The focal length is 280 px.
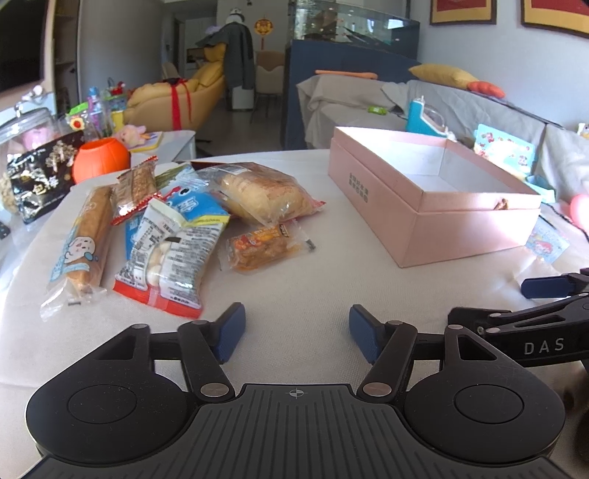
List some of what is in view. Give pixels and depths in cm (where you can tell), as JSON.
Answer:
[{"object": "black snack bag", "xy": [40, 177]}, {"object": "small orange snack", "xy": [263, 247], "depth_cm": 20.0}, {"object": "glass jar", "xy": [22, 129]}, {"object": "open pink box", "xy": [423, 206], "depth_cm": 18.2}, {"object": "orange pumpkin cup", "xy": [101, 158], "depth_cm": 47.2}, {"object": "blue packet", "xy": [198, 207], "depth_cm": 21.1}]

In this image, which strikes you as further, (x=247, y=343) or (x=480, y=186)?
(x=480, y=186)

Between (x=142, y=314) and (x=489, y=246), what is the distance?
30.8 cm

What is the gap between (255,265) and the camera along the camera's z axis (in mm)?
199

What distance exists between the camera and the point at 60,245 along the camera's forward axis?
8.12 inches

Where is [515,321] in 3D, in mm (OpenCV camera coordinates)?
(109, 39, 100)

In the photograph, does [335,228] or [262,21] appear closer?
[335,228]

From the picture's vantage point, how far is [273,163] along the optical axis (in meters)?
0.389

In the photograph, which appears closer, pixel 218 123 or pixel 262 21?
pixel 218 123

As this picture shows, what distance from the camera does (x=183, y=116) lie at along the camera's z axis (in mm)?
1566

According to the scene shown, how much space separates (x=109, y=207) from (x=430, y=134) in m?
1.062

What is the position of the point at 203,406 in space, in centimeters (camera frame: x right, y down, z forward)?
(-2.1, 3.8, 5.3)

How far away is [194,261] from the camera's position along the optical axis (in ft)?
0.556

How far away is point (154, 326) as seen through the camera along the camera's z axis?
0.151 meters

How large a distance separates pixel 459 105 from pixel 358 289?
142.1cm

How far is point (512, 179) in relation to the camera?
0.256 m

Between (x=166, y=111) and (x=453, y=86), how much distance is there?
1714mm

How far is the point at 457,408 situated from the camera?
48 mm
